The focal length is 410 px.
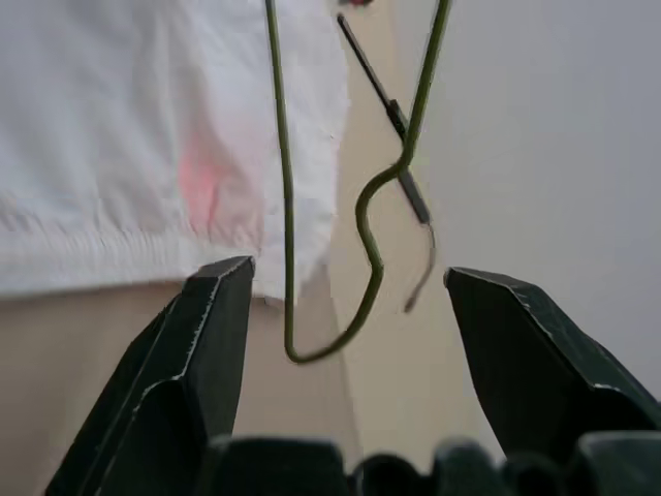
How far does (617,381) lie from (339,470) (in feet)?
0.14

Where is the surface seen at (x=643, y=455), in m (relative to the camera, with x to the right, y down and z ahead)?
(0.040, 0.026, 0.050)

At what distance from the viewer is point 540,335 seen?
65mm

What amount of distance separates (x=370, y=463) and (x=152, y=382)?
0.03 meters

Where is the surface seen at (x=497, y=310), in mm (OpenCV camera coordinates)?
(33, 12, 78)

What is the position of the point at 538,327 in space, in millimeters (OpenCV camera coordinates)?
(35, 13, 66)

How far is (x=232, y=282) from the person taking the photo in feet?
0.27

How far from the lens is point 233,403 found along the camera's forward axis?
0.260 feet

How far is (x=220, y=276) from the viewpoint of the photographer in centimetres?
7.8

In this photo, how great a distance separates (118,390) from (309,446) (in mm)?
28

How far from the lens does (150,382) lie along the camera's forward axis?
57mm

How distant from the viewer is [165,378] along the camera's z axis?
57 mm

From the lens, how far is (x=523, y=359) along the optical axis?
0.227ft

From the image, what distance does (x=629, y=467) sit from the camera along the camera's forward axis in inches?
1.92

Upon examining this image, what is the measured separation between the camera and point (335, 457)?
0.163ft
